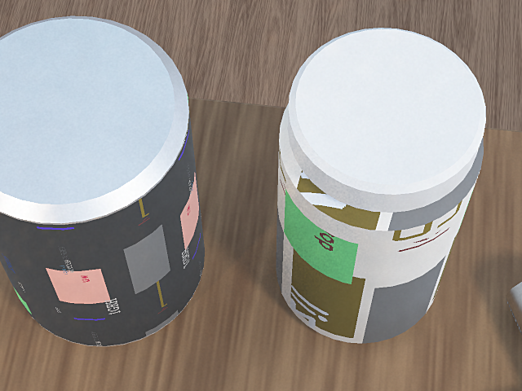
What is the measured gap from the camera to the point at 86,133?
1.069 ft

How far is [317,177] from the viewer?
31.6 cm

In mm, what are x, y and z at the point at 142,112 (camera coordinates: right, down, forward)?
(-35, -25, 329)

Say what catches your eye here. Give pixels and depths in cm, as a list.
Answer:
- jar (374, 180): 30.7 cm

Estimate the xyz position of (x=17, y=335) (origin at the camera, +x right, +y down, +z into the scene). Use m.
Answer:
(-0.091, 0.052, 0.413)

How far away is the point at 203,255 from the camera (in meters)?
0.417

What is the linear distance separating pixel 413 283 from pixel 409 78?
76mm

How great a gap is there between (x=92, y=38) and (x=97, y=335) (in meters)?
0.113

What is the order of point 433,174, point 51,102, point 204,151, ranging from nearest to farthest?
point 433,174 < point 51,102 < point 204,151

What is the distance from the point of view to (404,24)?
1294mm

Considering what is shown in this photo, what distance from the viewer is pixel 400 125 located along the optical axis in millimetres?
315

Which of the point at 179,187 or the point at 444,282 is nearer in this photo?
the point at 179,187

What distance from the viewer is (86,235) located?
0.325 metres

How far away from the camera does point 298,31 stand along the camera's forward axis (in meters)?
1.290

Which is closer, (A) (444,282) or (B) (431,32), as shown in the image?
(A) (444,282)

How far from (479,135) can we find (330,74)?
4.7 centimetres

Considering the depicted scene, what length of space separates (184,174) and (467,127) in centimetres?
8.8

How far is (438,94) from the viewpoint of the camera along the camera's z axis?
0.320m
